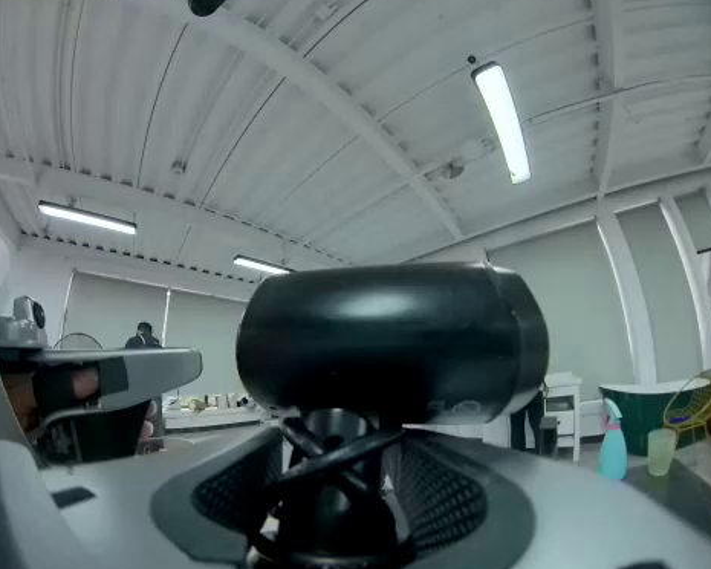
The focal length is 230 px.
Which of these is closer to the viewer: pixel (292, 113) or pixel (245, 259)?
pixel (292, 113)
What is the distance between the camera and pixel (198, 399)? Use feet.
~10.2 feet
In terms of distance to the camera, which is greater: pixel (178, 159) or pixel (538, 236)?
pixel (538, 236)
Estimate the distance between the camera and pixel (265, 257). Use feet.
~11.8 feet
What's the camera depth reading for pixel (538, 193)? Use feet.
~7.6 feet
Distance between pixel (198, 399) and pixel (292, 113) please
Use feet.
~13.9 feet
